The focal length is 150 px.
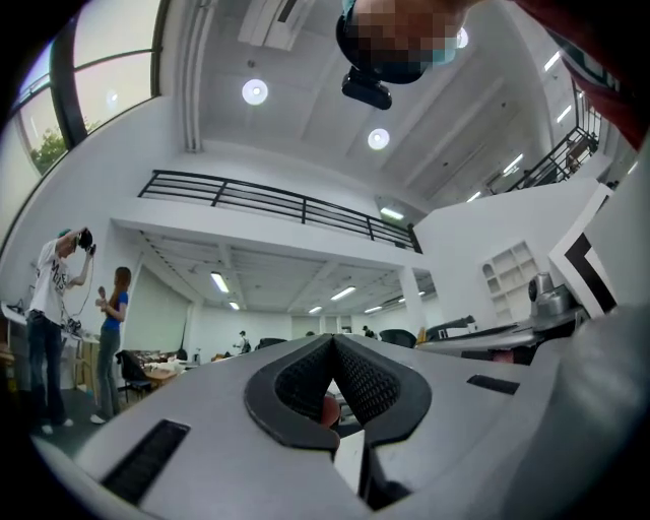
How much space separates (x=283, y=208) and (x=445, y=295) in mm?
3678

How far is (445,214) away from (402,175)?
2899 mm

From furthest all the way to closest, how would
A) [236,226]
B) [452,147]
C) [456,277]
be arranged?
[452,147] → [456,277] → [236,226]

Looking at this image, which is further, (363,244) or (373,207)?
(373,207)

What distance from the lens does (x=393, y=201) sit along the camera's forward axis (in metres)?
4.52

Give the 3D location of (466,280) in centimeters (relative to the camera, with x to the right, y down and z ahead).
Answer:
(267.4, 43.1, 238.2)

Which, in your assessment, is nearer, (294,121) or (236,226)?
(236,226)

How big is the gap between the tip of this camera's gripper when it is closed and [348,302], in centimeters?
599.2

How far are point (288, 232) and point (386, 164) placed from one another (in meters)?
4.57

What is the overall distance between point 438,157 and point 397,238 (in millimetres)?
3857

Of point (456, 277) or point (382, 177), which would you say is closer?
point (456, 277)

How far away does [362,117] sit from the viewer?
10.815ft

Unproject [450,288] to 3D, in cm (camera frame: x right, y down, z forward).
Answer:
(252.8, 63.2, 268.4)

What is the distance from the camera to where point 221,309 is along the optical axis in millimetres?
5291

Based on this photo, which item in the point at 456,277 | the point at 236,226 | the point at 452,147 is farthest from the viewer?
the point at 452,147

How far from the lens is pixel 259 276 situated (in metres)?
3.36

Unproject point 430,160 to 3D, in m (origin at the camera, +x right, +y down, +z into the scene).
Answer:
(3.496, -3.392, 4.217)

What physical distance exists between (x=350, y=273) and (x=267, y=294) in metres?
2.60

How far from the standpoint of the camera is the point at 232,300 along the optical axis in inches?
184.32

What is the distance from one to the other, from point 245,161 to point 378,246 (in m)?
3.37

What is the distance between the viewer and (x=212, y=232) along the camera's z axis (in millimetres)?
1662

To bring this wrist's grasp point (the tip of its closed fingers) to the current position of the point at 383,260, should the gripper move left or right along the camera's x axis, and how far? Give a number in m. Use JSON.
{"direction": "right", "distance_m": 0.980}

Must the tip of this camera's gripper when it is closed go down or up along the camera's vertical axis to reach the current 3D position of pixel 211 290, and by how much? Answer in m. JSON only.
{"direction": "down", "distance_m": 0.978}

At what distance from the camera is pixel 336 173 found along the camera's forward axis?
360.4 cm

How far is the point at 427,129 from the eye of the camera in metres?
3.48

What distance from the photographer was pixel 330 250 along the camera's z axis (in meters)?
2.30

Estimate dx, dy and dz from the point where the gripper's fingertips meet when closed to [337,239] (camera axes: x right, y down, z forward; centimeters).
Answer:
(13.2, -36.9, 234.1)
